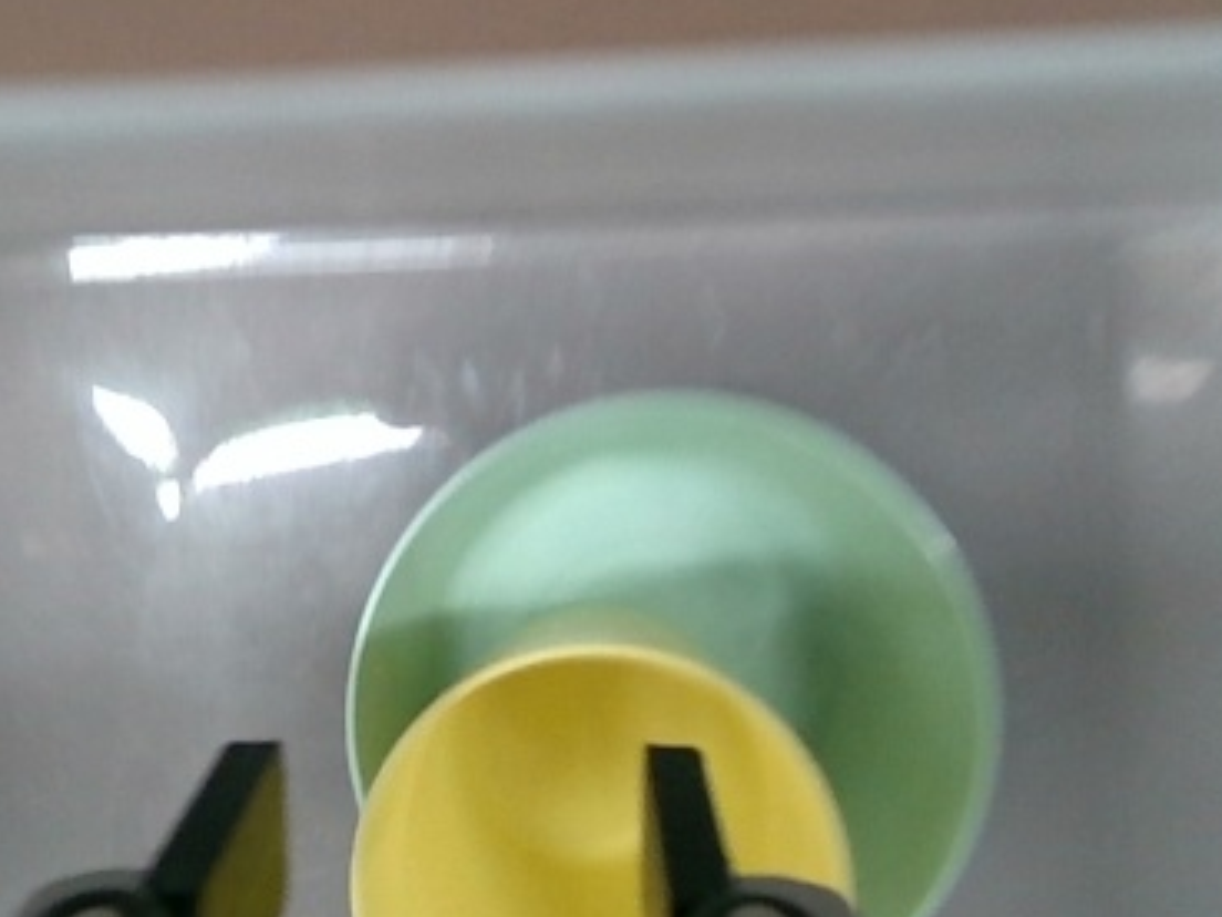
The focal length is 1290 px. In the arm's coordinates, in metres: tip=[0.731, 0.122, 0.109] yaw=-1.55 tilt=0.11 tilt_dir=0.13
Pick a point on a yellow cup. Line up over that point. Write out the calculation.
Yellow cup: pixel (503, 828)
Going straight down, the gripper lands at: (496, 695)
Offset right in the image ≈ 0.001 m
Offset up in the image ≈ -0.026 m
Image right, in the arm's axes = (cos(yaw), sin(yaw)) = (cos(-1.55), sin(-1.55)) = (0.021, -1.000)
Image up, in the arm's axes = (-sin(yaw), cos(yaw)) = (1.000, 0.021)
Move = offset right · image right + offset up · image up = 0.001 · (0.021, -1.000) + (-0.026) · (1.000, 0.021) = (-0.026, -0.002) m
New position = tip + move = (0.731, 0.122) + (-0.026, -0.002) = (0.705, 0.120) m
Length of the move = √((-0.026)² + (-0.002)²) = 0.026 m
Already lined up (within 0.02 m)? 0.026 ≥ 0.02, so no
